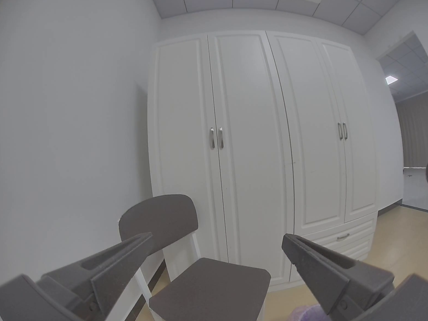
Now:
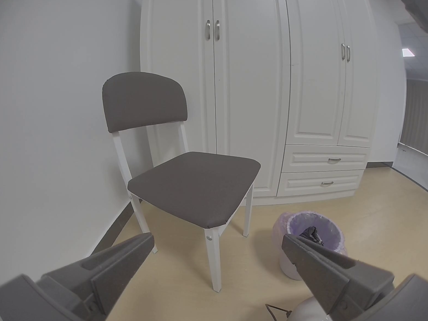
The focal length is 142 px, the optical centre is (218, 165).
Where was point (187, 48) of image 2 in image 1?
[194, 157]
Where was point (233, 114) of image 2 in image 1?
[241, 218]
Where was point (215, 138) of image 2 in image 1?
[225, 241]
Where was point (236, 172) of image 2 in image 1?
[248, 291]
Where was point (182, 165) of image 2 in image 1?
[197, 282]
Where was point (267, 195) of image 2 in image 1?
[280, 282]
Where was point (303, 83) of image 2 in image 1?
[306, 177]
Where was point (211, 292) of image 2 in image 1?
out of view
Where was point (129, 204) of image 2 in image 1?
[142, 294]
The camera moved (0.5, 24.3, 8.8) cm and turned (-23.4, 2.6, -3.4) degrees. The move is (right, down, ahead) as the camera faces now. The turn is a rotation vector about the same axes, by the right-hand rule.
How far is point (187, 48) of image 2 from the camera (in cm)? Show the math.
Same point in image 1: (194, 157)
Lens distortion: too large to triangulate
Estimated depth ≈ 57.8 cm
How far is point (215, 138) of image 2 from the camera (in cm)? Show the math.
Same point in image 1: (225, 241)
Lens distortion: too large to triangulate
Estimated depth ≈ 77.1 cm
